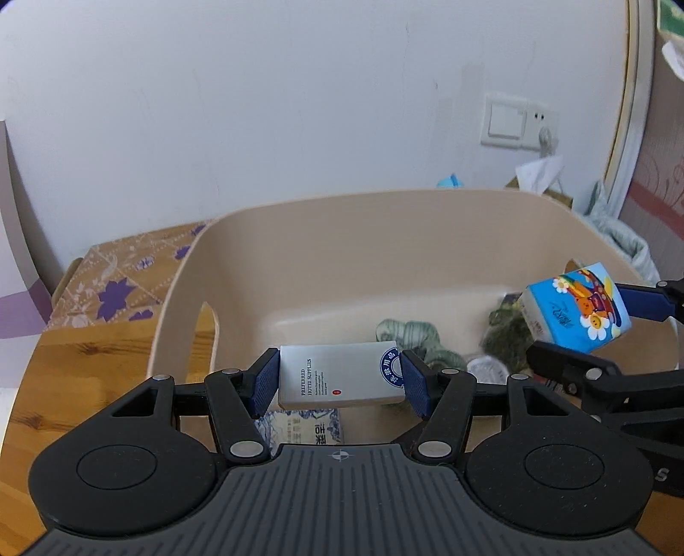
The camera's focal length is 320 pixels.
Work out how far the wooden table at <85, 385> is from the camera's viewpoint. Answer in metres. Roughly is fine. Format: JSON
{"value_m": 0.23}

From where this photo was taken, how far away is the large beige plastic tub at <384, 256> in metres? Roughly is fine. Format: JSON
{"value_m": 0.27}

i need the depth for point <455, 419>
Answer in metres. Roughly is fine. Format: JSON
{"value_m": 0.07}

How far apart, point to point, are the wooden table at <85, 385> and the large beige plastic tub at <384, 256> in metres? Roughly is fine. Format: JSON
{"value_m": 0.32}

